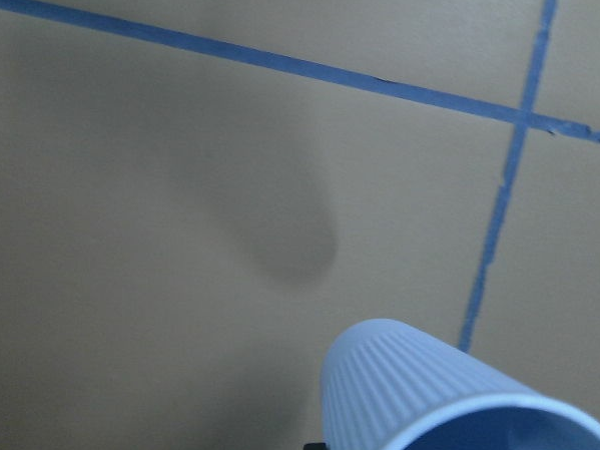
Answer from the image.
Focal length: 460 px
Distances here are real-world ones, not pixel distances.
The point at 532,201 and the point at 412,50 sit about 0.130 metres from each other.
The depth of the point at 252,133 is 0.302 metres.
The range from the camera to the point at 542,114 is 0.310 metres.
The 3D distance between the point at 542,114 and the point at 198,240 comes to 0.244 metres.
From where the picture was taken, the point at 194,318 is about 0.312 metres away.
Looking through the camera, the point at 532,201 is about 0.316 metres away.
In the real scene, the point at 252,133 and the point at 447,318 are separated by 0.181 metres, point to point.
